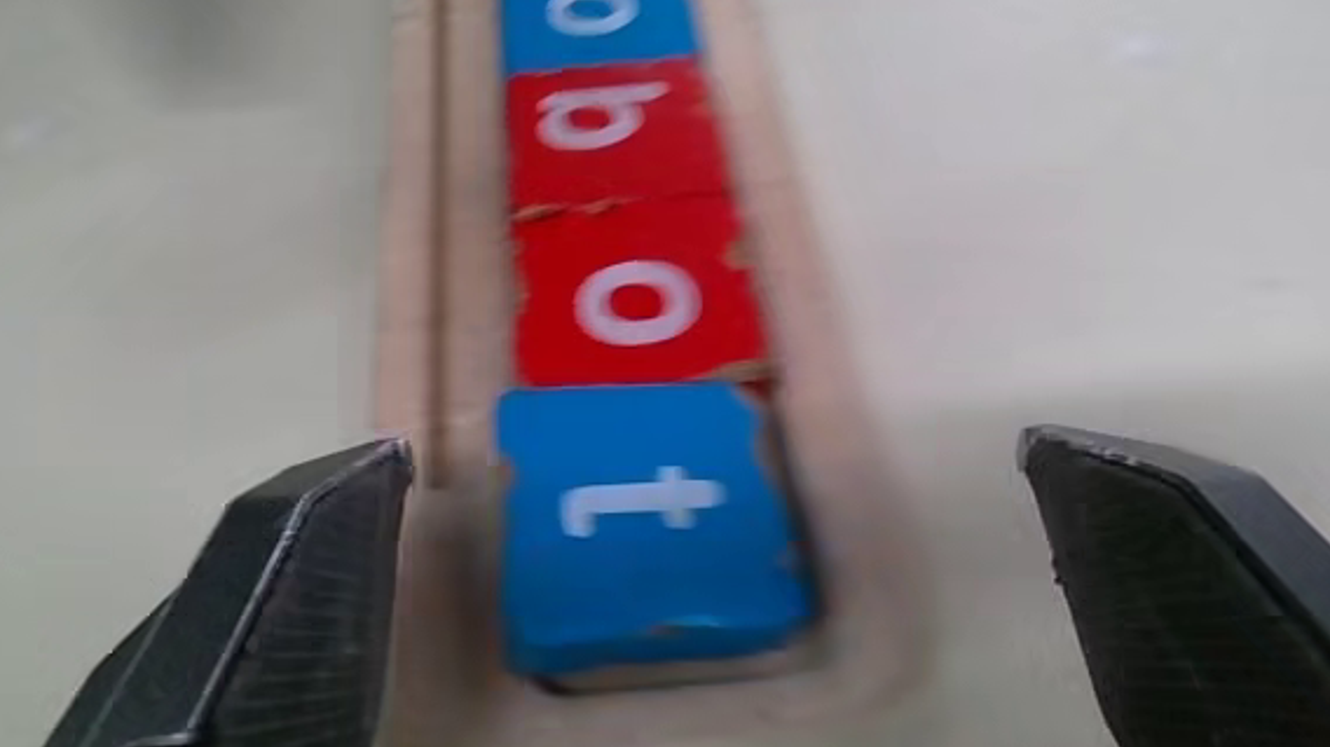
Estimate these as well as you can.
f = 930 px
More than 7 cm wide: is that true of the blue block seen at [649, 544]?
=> no
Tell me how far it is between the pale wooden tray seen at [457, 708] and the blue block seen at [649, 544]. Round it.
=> 3 cm
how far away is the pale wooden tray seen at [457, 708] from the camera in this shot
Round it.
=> 10 cm
